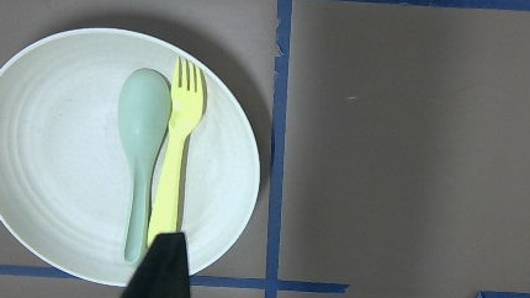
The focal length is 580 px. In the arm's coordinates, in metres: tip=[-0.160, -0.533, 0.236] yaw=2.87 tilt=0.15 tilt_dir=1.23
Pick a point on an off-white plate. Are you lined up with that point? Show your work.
Off-white plate: at (49, 157)
Going straight down, the gripper lands at: (345, 34)
Error right in the picture ≈ -0.218 m
Error up in the picture ≈ -0.086 m
Picture right, in the arm's axes = (cos(yaw), sin(yaw)) = (cos(2.87), sin(2.87)) = (-0.963, 0.268)
Picture up, in the arm's axes = (-sin(yaw), cos(yaw)) = (-0.268, -0.963)
Move = error right × picture right + error up × picture up = -0.218 × (-0.963, 0.268) + (-0.086) × (-0.268, -0.963) = (0.233, 0.024) m
New position = tip + move = (-0.160, -0.533) + (0.233, 0.024) = (0.073, -0.509) m
Distance to move = √(0.233² + 0.024²) = 0.234 m
Lined up (within 0.02 m)? 0.234 ≥ 0.02, so no
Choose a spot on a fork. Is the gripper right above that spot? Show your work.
Fork: at (189, 85)
Going straight down, the gripper lands at: (345, 34)
Error right in the picture ≈ -0.109 m
Error up in the picture ≈ -0.031 m
Picture right, in the arm's axes = (cos(yaw), sin(yaw)) = (cos(2.87), sin(2.87)) = (-0.963, 0.268)
Picture up, in the arm's axes = (-sin(yaw), cos(yaw)) = (-0.268, -0.963)
Move = error right × picture right + error up × picture up = -0.109 × (-0.963, 0.268) + (-0.031) × (-0.268, -0.963) = (0.113, 0.001) m
New position = tip + move = (-0.160, -0.533) + (0.113, 0.001) = (-0.047, -0.532) m
Distance to move = √(0.113² + 0.001²) = 0.113 m
Lined up (within 0.02 m)? 0.113 ≥ 0.02, so no
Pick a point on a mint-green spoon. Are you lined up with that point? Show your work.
Mint-green spoon: at (144, 97)
Going straight down, the gripper lands at: (345, 34)
Error right in the picture ≈ -0.138 m
Error up in the picture ≈ -0.037 m
Picture right, in the arm's axes = (cos(yaw), sin(yaw)) = (cos(2.87), sin(2.87)) = (-0.963, 0.268)
Picture up, in the arm's axes = (-sin(yaw), cos(yaw)) = (-0.268, -0.963)
Move = error right × picture right + error up × picture up = -0.138 × (-0.963, 0.268) + (-0.037) × (-0.268, -0.963) = (0.143, -0.001) m
New position = tip + move = (-0.160, -0.533) + (0.143, -0.001) = (-0.017, -0.534) m
Distance to move = √(0.143² + (-0.001)²) = 0.143 m
Lined up (within 0.02 m)? 0.143 ≥ 0.02, so no
